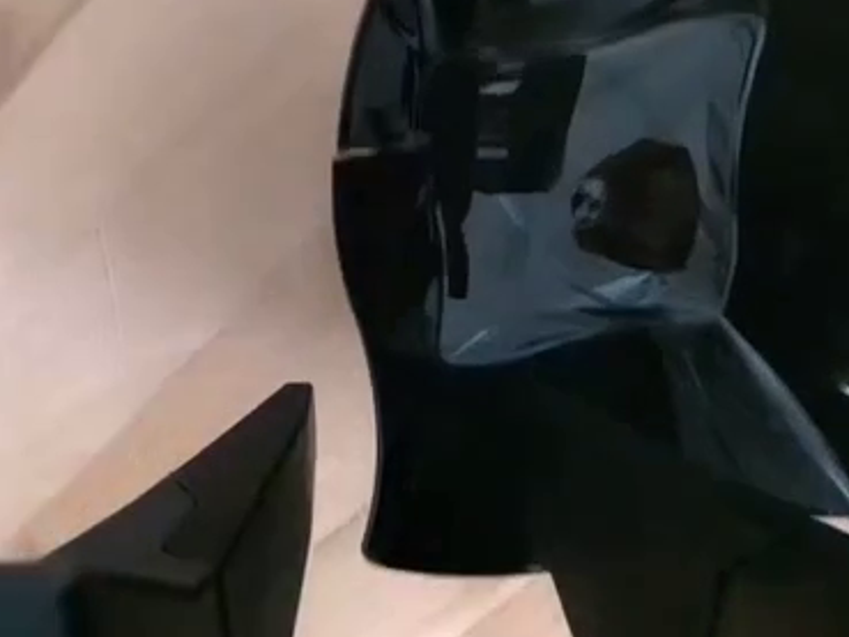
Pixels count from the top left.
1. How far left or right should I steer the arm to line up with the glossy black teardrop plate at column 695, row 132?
Right: 3.3 cm
